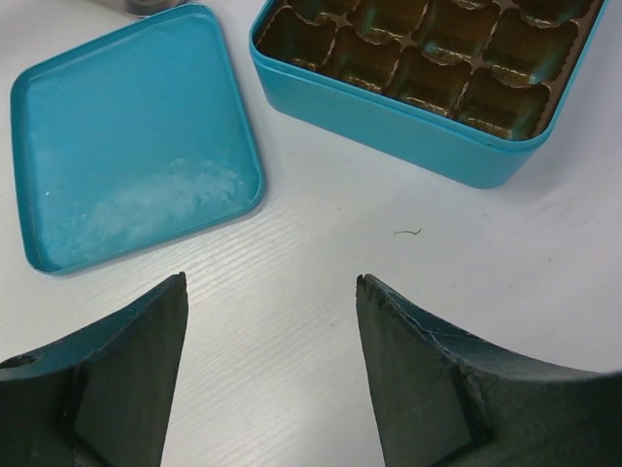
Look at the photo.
<question>distance from camera to the teal box @ (409, 125)? (Unit: cm) A rough figure will do. Answer in a sentence.</question>
<answer>The distance from the camera to the teal box @ (409, 125) comes out to 24 centimetres.</answer>
<question>To get my fingers lined up with the teal box @ (409, 125), which way and how far do I move sideways? (Unit: cm) A rough figure will do. Answer in a sentence.</question>
<answer>Taken left-right from the claw, the teal box @ (409, 125) is located 8 centimetres to the right.</answer>
<question>fingertips to the teal lid @ (127, 145), forward component along the gripper's axis only? (Unit: cm) A rough figure will do. Answer in a sentence.</question>
<answer>The axial distance from the jaws to the teal lid @ (127, 145) is 18 centimetres.</answer>
<question>Is the target, the teal lid @ (127, 145), left or right of where the fingers are? Answer in a sentence.</question>
<answer>Aligning the TCP with the teal lid @ (127, 145) requires a shift to the left.</answer>
